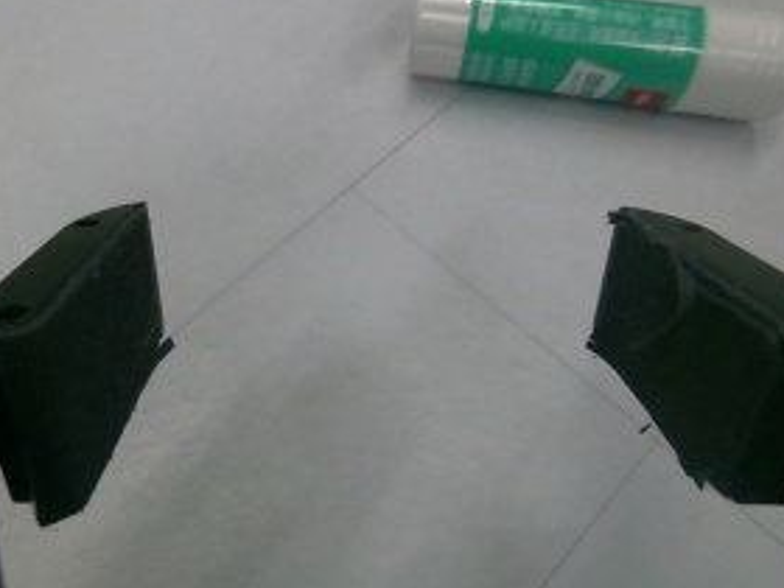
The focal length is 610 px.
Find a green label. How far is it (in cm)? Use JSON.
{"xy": [609, 49], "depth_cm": 14.9}
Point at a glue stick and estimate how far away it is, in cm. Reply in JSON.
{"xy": [679, 57], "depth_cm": 14.7}
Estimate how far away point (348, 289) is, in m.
0.145
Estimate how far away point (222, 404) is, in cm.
13.4
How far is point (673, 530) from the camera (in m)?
0.122
